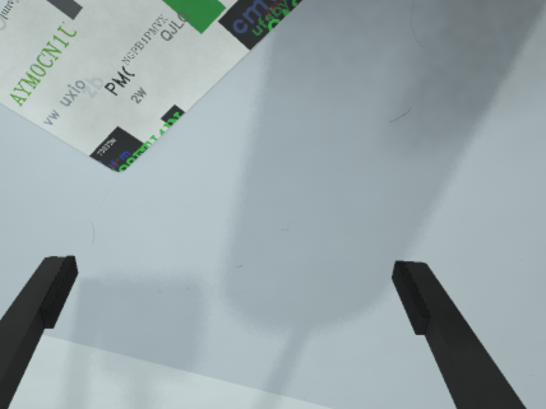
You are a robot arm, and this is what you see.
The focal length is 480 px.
Question: Please estimate how far pixel 157,237 lies from the card at 137,17. (Unit: meters) A rough figure will do.
Answer: Approximately 0.09 m.

Question: Please estimate how far pixel 44,86 lies from pixel 264,359. (Unit: meters) A rough figure will do.
Answer: Approximately 0.19 m.

Question: Please estimate how far pixel 368,227 lies from pixel 202,367. (Unit: meters) A rough figure will do.
Answer: Approximately 0.13 m.

Question: Please estimate how far pixel 439,29 lies from pixel 240,148. (Unit: meters) A rough figure will do.
Answer: Approximately 0.07 m.

Question: Do you think pixel 240,148 or the card at 137,17 is closer to the camera?
Answer: The card at 137,17, by the look of it.

Question: Which is at a greater distance from the camera, pixel 44,86 or pixel 157,237?
Answer: That's pixel 157,237.

Question: How far does pixel 439,29 lie from the point of view of this shot? (Unit: meters) A rough figure will do.
Answer: Close to 0.13 m.

